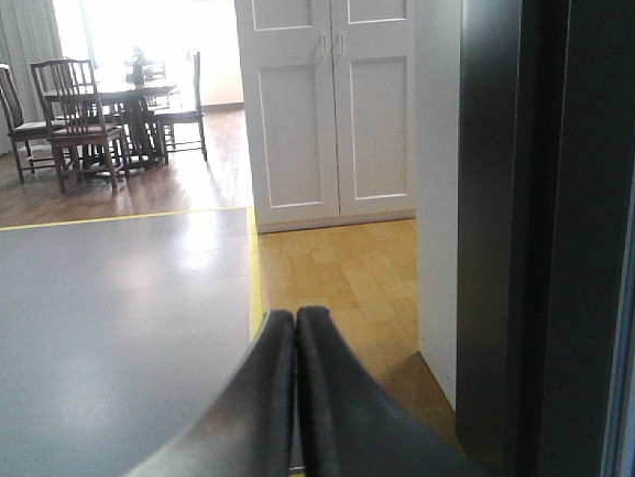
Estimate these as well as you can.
Compared with the spot at pixel (157, 268), is the spot at pixel (108, 425) closer to the camera? True or false?
True

Is the spot at pixel (445, 115) or is the spot at pixel (403, 317) the farther one from the camera?
spot at pixel (403, 317)

Along the viewing direction, how far away is the spot at pixel (228, 404) in metres? Number only.
0.08

Find the distance between the spot at pixel (385, 105) and the spot at pixel (445, 115). Measure in metres. Number only.
1.43

The spot at pixel (385, 105) — depth in metres? Number only.
2.69

